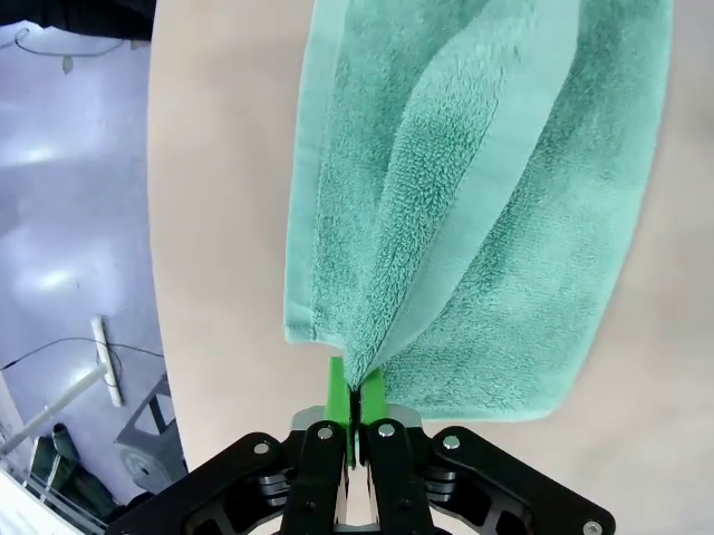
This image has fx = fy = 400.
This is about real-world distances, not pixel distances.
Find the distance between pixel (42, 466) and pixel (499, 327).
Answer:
The direct distance between pixel (42, 466) and pixel (499, 327) works out to 3133 millimeters.
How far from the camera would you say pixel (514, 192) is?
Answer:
The depth of pixel (514, 192) is 169 millimeters.
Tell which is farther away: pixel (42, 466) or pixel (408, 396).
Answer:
Between pixel (408, 396) and pixel (42, 466), the one that lies farther from the camera is pixel (42, 466).
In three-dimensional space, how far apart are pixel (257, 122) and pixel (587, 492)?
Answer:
distance from pixel (257, 122) to pixel (587, 492) is roughly 330 millimeters
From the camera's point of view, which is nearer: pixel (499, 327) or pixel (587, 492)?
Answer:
Looking at pixel (499, 327) and pixel (587, 492), what sits nearer the lens is pixel (499, 327).
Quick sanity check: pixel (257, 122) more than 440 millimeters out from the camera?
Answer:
no
